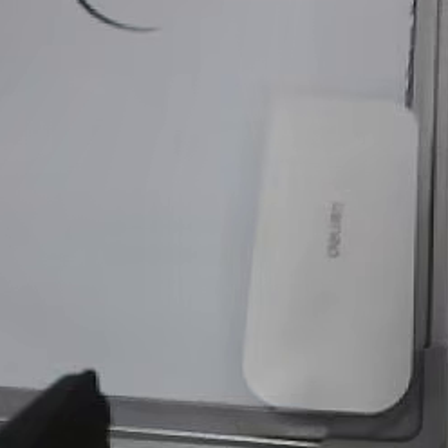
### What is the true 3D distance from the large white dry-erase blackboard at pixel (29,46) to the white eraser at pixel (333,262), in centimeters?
18.6 cm

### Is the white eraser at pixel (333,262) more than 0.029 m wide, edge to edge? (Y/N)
Y

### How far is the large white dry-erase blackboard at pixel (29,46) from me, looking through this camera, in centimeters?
40.5 cm

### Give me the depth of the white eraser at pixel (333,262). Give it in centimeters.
32.7 cm

